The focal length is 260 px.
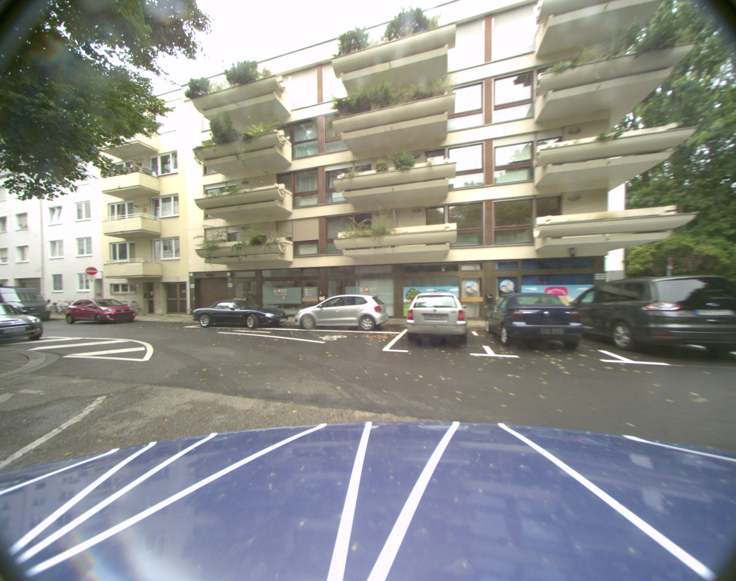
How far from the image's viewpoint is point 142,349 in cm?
790

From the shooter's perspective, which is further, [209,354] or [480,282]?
[480,282]

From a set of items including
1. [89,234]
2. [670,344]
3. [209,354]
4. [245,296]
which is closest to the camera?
[670,344]

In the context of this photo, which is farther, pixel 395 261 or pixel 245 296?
pixel 245 296

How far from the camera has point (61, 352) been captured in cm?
793

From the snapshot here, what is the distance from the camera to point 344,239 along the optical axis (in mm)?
12028

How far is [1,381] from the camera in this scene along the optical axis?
543cm

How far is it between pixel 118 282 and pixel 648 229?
29.4 metres

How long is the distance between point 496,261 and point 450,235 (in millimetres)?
2840

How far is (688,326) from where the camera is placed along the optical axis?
5.05m

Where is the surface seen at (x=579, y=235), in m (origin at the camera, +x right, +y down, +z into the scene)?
(7.61, -2.10, 9.36)

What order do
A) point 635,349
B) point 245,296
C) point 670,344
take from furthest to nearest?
point 245,296, point 635,349, point 670,344

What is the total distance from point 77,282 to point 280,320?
21289mm

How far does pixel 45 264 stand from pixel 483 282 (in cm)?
3398

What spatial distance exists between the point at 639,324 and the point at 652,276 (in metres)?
33.0

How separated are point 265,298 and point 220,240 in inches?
189

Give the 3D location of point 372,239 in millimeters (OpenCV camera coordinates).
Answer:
(135, -2426, 11571)

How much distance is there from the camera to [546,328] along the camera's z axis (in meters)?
6.02

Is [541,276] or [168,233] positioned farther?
[168,233]

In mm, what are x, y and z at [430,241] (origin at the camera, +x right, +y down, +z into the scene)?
(2553, -2176, 10791)

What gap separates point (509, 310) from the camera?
6.93 m

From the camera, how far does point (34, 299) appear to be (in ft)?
59.9

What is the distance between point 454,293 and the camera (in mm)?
12279
